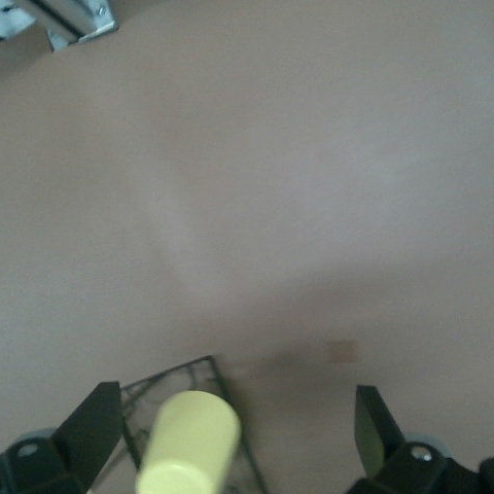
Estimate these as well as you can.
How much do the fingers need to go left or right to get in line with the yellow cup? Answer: 3.7 centimeters left
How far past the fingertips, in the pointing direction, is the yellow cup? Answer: 9.8 centimeters
